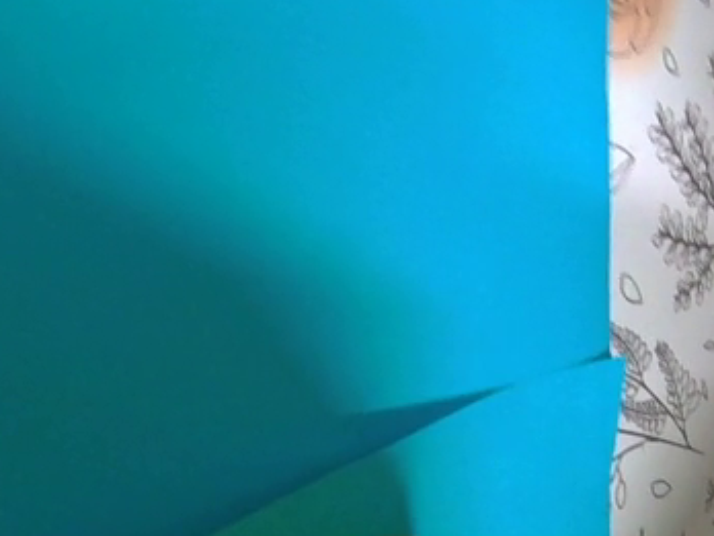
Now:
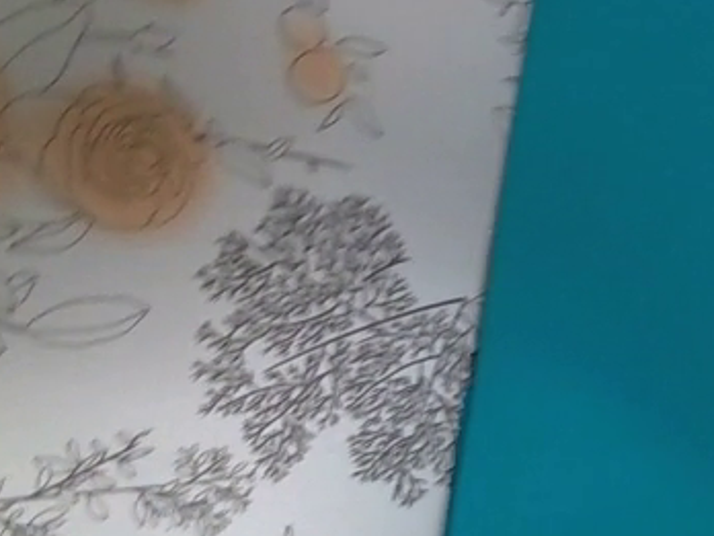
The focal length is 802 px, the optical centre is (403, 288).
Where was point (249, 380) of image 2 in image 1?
out of view
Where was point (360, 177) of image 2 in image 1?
out of view
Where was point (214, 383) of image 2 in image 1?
out of view
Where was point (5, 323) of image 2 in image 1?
out of view
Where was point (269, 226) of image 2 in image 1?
out of view
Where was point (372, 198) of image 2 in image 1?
out of view
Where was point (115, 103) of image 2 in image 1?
out of view
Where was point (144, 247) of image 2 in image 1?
out of view
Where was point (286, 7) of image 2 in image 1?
out of view
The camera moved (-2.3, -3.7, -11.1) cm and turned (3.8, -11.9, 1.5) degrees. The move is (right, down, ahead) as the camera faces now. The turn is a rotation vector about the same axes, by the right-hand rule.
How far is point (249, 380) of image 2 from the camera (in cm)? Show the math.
In image 1: out of view, so can't triangulate
Depth by eye ≈ 16.0 cm
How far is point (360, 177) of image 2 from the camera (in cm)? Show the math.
In image 1: out of view, so can't triangulate
Depth by eye ≈ 17.1 cm
